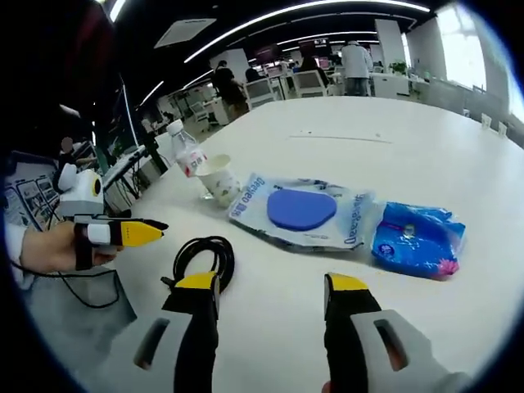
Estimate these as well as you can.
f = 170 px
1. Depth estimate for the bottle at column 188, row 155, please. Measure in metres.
0.287
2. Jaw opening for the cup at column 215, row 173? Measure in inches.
2.1
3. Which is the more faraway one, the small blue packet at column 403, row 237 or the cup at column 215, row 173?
cup
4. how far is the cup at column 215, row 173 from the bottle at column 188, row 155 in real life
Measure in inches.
3.2
